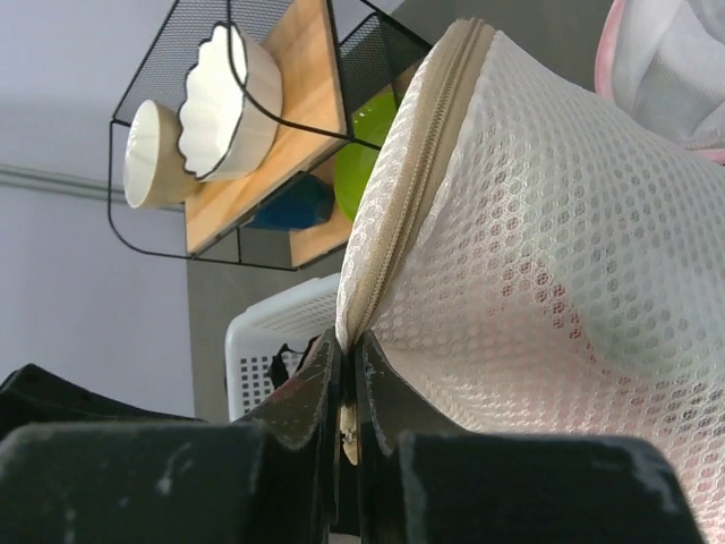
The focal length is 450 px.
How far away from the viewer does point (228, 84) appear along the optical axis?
14.83 inches

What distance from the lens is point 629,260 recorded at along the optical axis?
0.150 metres

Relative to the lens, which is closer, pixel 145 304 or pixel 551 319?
pixel 551 319

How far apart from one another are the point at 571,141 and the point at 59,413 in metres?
0.314

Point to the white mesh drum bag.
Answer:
(544, 261)

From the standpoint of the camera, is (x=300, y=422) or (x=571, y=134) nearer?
(x=300, y=422)

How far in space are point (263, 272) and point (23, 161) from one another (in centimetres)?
50.1

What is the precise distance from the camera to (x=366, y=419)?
77 millimetres

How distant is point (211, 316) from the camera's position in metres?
0.843

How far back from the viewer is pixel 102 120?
71.3 centimetres

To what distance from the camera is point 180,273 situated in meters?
0.968

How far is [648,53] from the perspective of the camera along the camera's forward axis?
302 millimetres

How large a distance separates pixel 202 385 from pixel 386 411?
855mm

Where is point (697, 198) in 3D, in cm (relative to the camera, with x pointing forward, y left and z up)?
(16.5, -12.6, 2.9)

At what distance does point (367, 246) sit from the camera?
127mm

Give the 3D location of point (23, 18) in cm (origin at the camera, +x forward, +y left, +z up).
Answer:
(52.0, 40.1, 30.4)

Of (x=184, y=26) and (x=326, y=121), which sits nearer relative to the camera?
(x=326, y=121)

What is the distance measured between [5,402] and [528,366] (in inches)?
11.50
